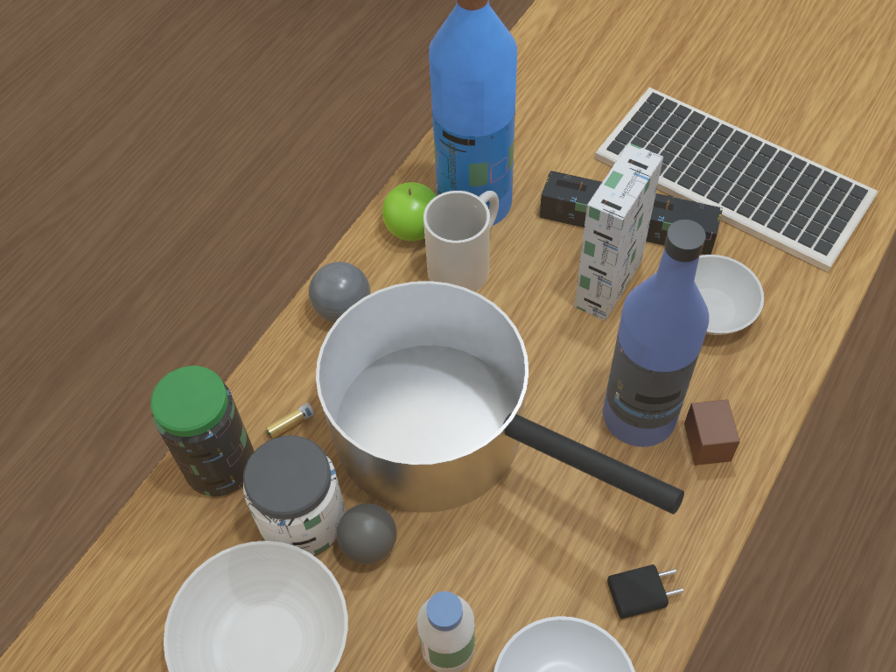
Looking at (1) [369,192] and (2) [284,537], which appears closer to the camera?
(2) [284,537]

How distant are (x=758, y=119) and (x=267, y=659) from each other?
0.85m

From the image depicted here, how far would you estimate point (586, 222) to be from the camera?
1050 millimetres

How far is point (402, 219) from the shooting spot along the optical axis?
3.891 feet

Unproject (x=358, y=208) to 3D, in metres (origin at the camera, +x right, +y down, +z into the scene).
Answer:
(-0.196, -0.278, 2.340)

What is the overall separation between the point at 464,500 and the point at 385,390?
0.15 m

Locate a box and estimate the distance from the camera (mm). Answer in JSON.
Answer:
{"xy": [617, 230], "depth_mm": 1033}

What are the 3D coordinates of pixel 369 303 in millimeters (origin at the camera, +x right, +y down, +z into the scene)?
(-77, -32, 1059)

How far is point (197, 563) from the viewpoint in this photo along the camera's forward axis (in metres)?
1.03

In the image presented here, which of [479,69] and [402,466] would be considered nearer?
[402,466]

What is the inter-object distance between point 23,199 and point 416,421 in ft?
5.31

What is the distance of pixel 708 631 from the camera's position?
182.4 centimetres

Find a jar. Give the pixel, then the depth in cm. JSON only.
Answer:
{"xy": [202, 430], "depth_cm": 95.5}

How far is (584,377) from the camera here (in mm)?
1129

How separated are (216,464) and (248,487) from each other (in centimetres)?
6.4

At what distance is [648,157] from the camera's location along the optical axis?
41.59 inches

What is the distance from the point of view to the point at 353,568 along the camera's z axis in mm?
1024

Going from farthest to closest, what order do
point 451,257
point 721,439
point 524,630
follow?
point 451,257 → point 721,439 → point 524,630

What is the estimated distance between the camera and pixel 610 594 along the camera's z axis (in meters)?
1.00
